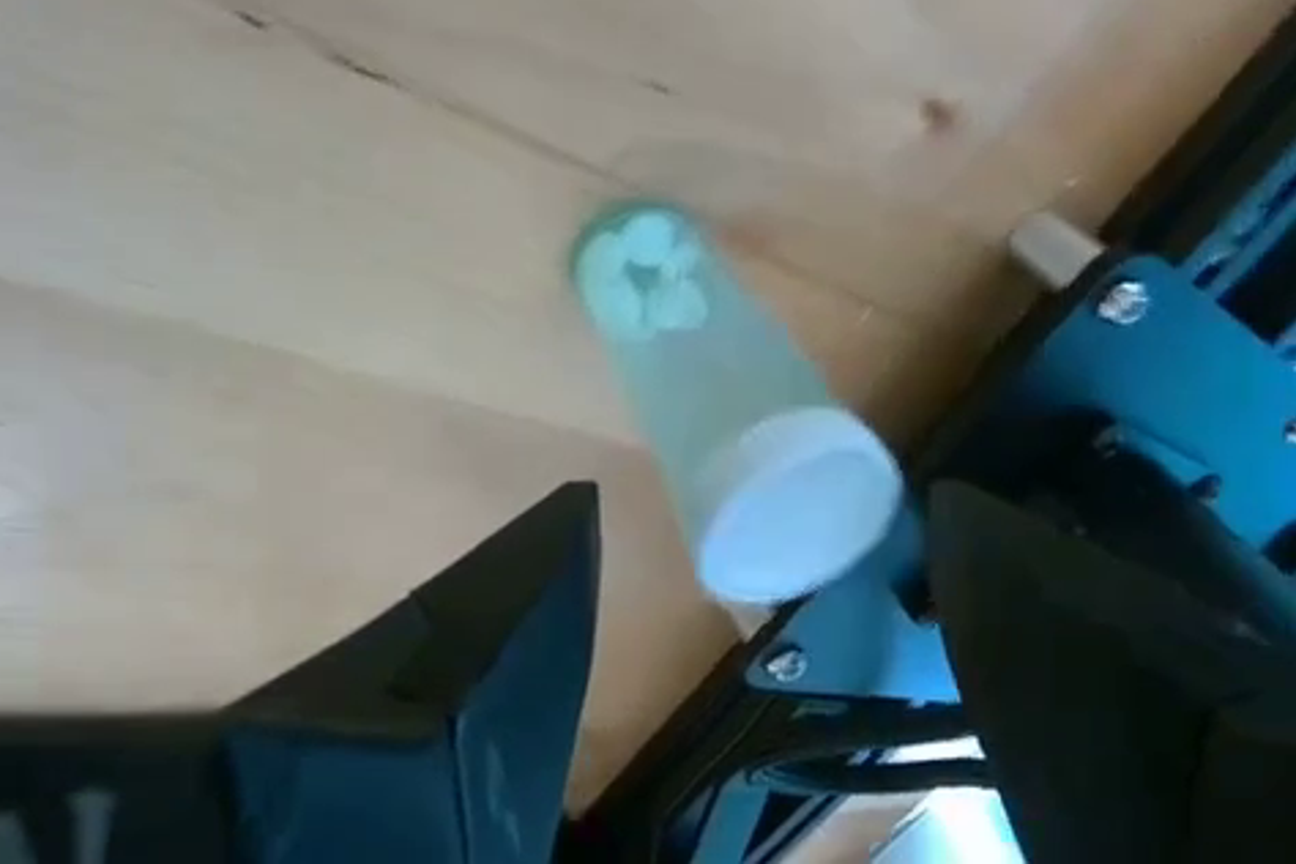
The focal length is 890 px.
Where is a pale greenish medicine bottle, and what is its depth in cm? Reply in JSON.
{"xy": [783, 477], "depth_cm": 10.1}
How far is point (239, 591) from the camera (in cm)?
16.3
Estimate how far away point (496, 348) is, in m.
0.151
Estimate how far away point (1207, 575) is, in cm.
16.6
